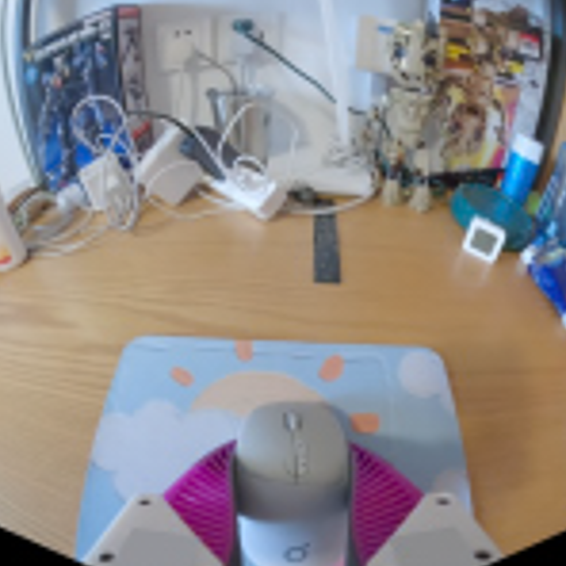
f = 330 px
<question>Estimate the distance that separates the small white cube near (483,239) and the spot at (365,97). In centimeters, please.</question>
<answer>25.8 cm.</answer>
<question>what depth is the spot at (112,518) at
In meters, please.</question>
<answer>0.152 m.</answer>
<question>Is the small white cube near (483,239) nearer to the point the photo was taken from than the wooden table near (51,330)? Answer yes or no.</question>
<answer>No.</answer>
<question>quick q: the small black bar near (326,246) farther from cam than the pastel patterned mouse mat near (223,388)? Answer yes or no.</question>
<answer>Yes.</answer>
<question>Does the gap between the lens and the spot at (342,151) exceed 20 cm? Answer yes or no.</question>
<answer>Yes.</answer>
